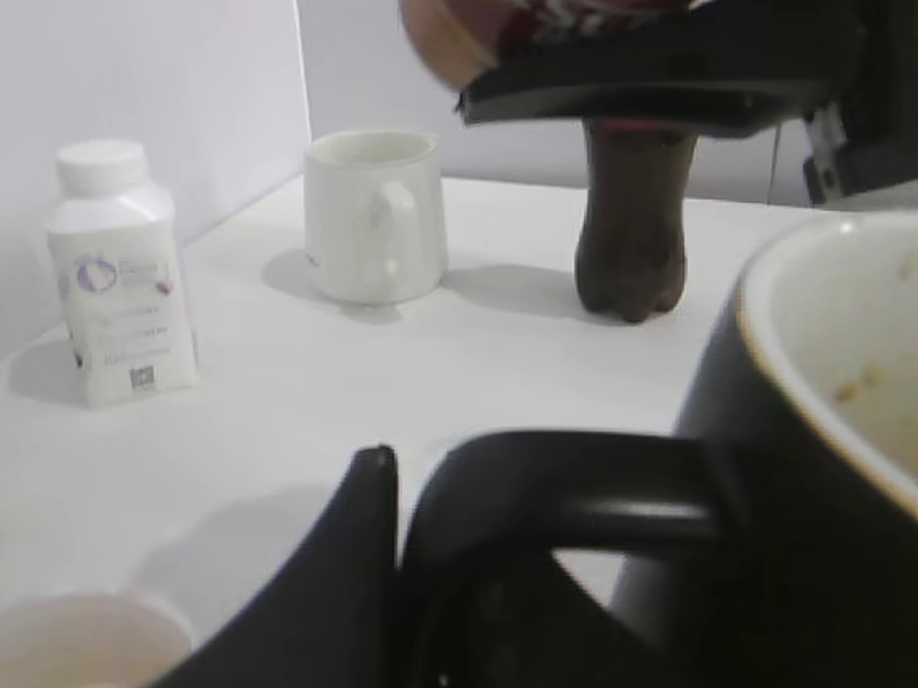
Prompt: What size is the white bottle along its longest edge?
Response: 12.5 cm.

Prompt: What's the depth of the white bottle in this frame?
Response: 37.6 cm.

